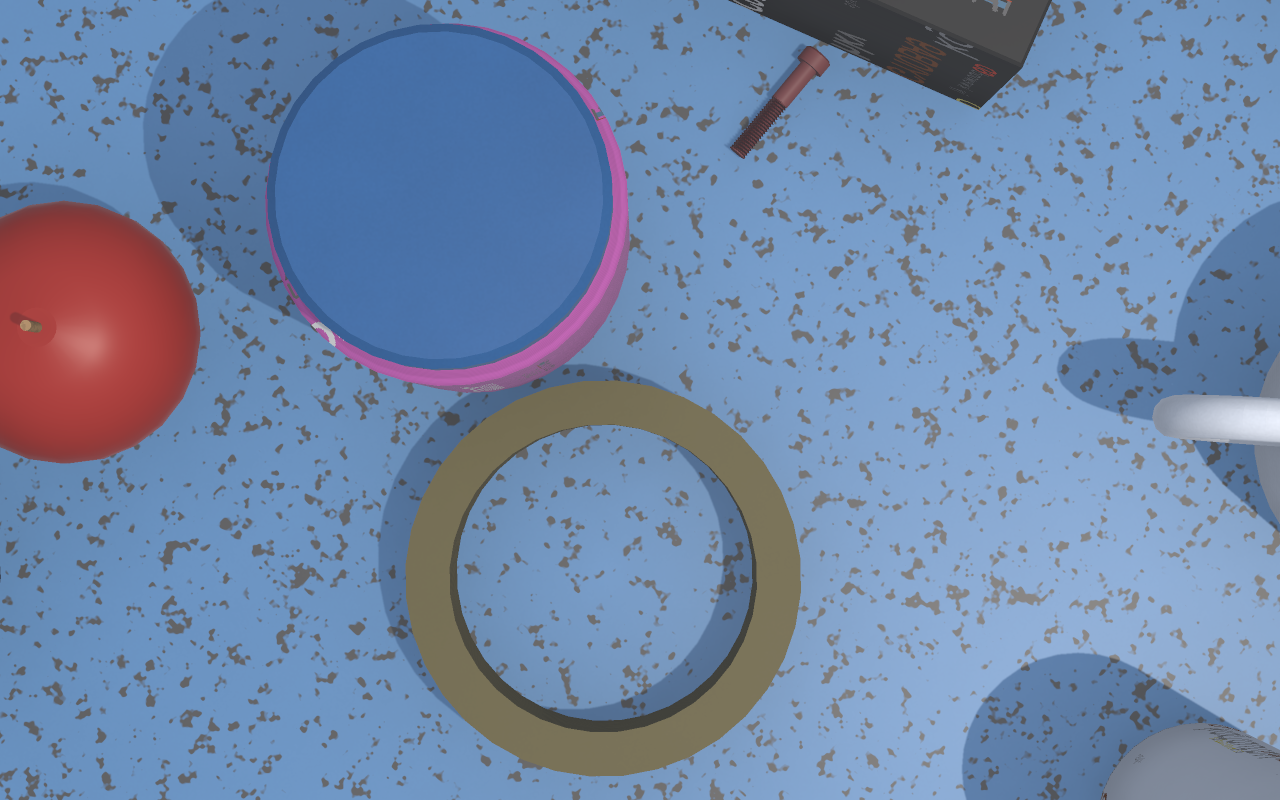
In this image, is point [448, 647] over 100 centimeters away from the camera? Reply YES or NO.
NO

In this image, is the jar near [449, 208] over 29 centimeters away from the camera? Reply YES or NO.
YES

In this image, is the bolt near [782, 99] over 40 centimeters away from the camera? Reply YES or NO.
YES

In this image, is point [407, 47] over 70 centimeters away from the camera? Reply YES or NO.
NO

